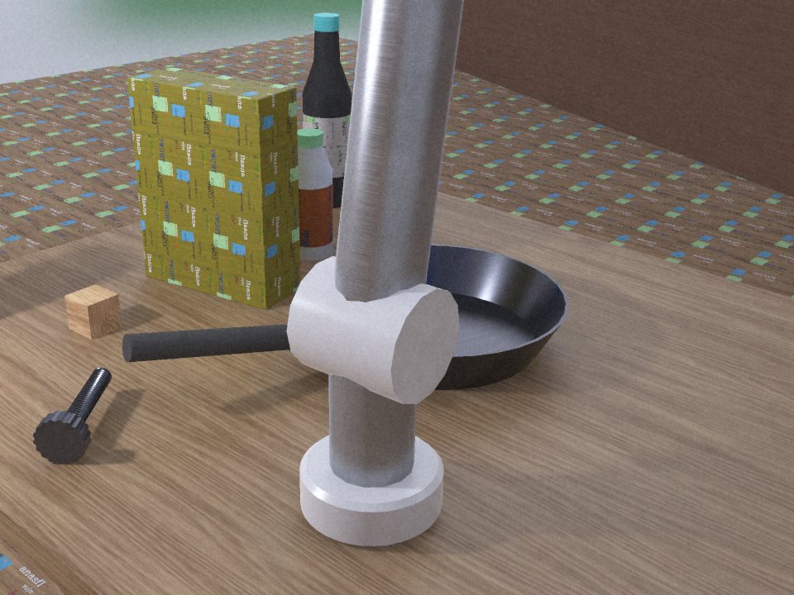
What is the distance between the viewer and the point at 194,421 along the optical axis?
760 mm

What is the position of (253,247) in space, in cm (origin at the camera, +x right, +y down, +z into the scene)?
(-13.7, -4.8, 91.9)

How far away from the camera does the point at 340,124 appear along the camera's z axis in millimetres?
1167

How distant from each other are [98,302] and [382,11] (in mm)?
460

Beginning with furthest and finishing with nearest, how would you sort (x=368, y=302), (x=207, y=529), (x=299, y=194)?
(x=299, y=194) > (x=207, y=529) > (x=368, y=302)

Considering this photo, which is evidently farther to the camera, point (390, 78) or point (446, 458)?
point (446, 458)

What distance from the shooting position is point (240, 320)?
0.921 meters

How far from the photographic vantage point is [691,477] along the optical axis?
0.707 meters

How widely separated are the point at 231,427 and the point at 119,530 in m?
0.137

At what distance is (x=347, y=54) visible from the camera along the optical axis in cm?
643.8

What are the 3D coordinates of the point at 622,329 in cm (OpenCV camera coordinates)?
(21.6, 3.0, 92.3)

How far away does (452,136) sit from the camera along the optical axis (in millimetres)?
4671

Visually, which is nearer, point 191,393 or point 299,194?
point 191,393

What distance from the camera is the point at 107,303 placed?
0.882 metres

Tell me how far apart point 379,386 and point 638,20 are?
4379 mm

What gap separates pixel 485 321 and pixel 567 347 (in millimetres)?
84

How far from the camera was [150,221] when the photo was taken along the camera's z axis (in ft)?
3.198
